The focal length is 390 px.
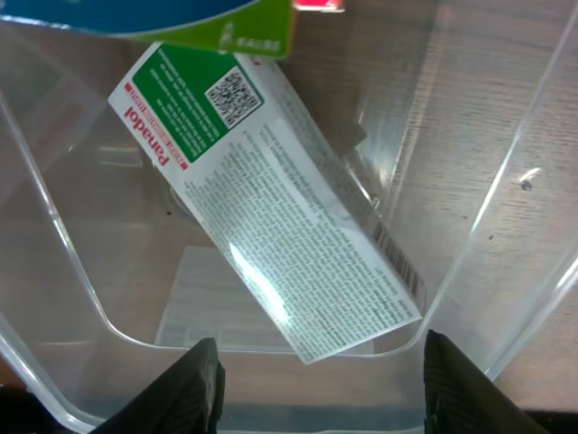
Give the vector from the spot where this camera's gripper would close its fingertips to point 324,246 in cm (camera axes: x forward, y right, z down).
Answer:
(4.7, 0.9, -2.4)

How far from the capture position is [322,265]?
14.5cm

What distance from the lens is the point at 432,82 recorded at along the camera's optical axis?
0.150 metres

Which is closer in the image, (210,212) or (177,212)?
(210,212)

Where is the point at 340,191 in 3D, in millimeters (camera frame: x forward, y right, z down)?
(137, 18, -9)

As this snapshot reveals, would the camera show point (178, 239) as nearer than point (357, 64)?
No

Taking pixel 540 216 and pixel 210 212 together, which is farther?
pixel 540 216

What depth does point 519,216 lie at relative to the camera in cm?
19.3

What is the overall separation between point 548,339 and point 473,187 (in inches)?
6.31

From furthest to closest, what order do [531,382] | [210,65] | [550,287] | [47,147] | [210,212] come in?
[531,382], [550,287], [47,147], [210,212], [210,65]

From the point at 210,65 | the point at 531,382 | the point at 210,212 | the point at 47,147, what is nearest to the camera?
the point at 210,65

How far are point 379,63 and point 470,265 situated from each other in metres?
0.131

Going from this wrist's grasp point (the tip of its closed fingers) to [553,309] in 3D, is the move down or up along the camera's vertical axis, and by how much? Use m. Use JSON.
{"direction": "down", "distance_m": 0.025}

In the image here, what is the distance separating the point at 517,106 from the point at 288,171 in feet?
0.331

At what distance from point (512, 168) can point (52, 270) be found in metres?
0.249

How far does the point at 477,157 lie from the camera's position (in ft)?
0.561

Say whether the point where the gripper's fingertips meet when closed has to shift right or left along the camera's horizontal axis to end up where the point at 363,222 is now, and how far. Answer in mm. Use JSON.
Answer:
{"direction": "right", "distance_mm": 23}

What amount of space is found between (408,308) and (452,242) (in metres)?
0.079

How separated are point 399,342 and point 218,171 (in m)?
0.195

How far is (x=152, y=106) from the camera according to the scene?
127 millimetres

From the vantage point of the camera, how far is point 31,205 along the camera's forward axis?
19.6cm

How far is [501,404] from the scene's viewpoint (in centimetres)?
6.1

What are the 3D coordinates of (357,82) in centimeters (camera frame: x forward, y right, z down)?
(15.1, 2.7, -5.2)

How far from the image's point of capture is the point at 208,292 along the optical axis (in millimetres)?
233

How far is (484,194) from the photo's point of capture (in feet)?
0.605

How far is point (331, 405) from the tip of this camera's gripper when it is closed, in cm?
26.3

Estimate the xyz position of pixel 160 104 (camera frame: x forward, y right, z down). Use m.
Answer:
(0.126, -0.041, -0.036)
